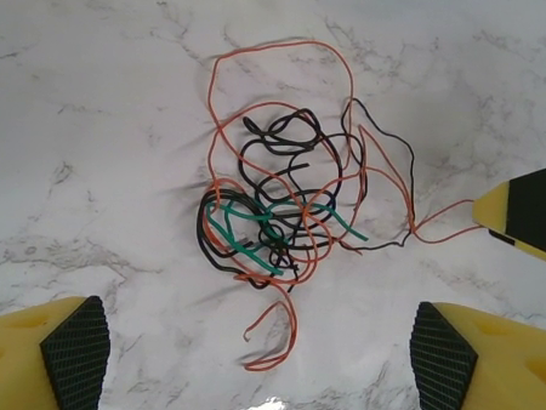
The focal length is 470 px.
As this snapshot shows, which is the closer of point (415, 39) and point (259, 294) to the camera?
point (259, 294)

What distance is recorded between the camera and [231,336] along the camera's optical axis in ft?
0.974

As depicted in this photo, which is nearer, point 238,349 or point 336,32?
point 238,349

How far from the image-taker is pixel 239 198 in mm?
311

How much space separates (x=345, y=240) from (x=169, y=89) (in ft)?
0.553

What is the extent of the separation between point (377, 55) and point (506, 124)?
0.625 feet

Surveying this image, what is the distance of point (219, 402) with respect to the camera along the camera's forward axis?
286mm

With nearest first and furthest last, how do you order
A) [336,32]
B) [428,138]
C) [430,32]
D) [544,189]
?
1. [544,189]
2. [336,32]
3. [428,138]
4. [430,32]

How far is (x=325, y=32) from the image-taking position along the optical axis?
15.11 inches

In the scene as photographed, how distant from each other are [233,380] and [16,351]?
0.239 metres

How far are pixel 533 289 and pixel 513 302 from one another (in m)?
0.039

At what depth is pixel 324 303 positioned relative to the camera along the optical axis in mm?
340

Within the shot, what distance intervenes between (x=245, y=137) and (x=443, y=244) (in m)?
0.209

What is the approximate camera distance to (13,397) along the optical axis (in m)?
0.063

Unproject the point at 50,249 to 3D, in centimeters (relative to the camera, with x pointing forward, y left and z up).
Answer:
(24.7, 11.8, -2.3)

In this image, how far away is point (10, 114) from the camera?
9.64 inches

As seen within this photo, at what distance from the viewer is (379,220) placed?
1.253ft

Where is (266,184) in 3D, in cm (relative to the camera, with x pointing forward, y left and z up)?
(32.8, 0.5, 1.4)

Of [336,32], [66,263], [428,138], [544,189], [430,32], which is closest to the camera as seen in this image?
[66,263]

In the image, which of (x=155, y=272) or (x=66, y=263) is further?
(x=155, y=272)

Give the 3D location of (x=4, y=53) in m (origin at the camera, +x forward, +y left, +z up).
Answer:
(0.247, 0.147, 0.082)

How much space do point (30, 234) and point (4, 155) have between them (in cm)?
4.4

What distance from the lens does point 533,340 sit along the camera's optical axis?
3.05 inches
